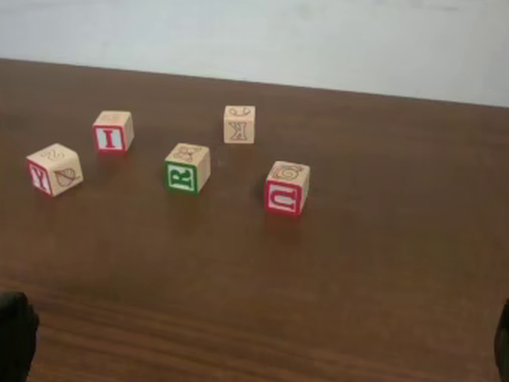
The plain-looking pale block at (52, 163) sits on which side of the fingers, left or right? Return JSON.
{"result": "left"}
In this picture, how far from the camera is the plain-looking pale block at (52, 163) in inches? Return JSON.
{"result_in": 15.8}
